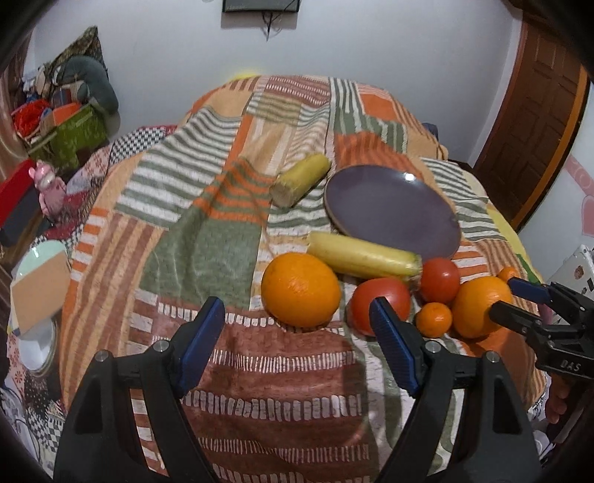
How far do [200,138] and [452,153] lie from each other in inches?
86.51

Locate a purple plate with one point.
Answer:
(394, 206)

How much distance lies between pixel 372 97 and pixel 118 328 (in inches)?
31.12

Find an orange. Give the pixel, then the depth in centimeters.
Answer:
(301, 290), 15.4 centimeters

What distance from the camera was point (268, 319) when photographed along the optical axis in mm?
168

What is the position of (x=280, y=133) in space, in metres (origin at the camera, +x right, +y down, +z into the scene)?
(-0.032, -0.201, 0.398)

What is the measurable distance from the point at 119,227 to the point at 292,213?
8.40 inches

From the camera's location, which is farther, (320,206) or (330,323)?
(320,206)

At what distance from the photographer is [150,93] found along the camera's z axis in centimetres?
95.1

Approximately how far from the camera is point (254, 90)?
461mm

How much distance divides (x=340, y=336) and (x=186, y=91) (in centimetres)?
146.0

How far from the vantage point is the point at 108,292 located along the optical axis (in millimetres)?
169

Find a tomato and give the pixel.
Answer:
(365,300)

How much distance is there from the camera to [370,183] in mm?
316

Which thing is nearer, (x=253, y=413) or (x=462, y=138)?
(x=253, y=413)

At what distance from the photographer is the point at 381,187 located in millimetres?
316

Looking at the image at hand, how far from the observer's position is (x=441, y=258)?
19.0 centimetres

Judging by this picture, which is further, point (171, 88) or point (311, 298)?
point (171, 88)

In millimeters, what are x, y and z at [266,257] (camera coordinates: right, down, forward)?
(-29, 16, 207)

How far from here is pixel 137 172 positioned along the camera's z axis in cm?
24.3
